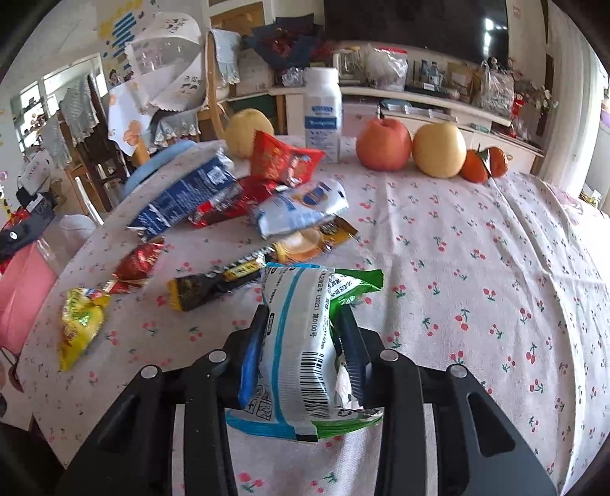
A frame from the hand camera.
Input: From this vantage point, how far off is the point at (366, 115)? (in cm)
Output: The depth is 107.0 cm.
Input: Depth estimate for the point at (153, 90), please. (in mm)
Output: Roughly 826 mm.
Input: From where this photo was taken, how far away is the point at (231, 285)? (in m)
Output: About 0.164 m from the camera.
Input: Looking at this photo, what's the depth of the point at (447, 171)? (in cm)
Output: Somewhere near 25.9 cm.
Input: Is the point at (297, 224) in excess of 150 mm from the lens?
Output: Yes
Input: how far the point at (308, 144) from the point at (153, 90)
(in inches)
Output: My estimate is 47.5 in.
